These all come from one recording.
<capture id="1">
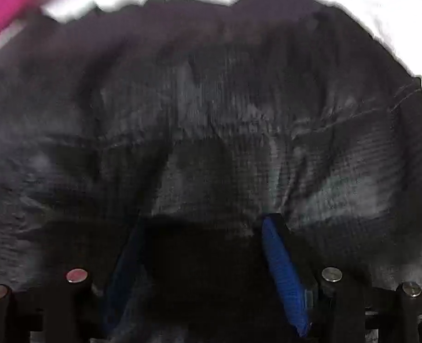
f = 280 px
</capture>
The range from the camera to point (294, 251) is 90 mm.
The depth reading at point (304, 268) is 81 mm.
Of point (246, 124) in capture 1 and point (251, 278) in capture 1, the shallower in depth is point (251, 278) in capture 1.
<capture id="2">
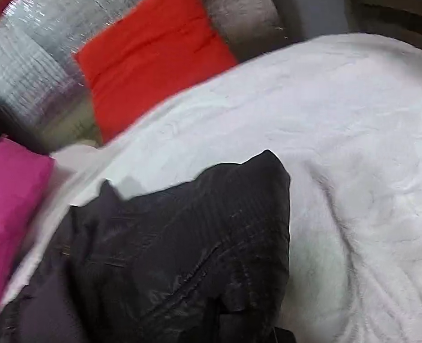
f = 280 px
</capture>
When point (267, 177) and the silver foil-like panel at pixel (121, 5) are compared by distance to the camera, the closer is point (267, 177).
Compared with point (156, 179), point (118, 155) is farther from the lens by 154 mm.
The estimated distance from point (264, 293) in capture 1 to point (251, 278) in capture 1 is 9 mm.
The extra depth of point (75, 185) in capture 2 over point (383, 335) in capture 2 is 412 mm.
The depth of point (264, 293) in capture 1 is 111 mm.
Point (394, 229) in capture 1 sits 115 mm from the camera.
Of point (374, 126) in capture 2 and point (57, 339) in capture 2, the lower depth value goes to point (57, 339) in capture 2.
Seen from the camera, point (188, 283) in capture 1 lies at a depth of 115 mm.
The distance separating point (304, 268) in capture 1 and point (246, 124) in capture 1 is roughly 83 mm.
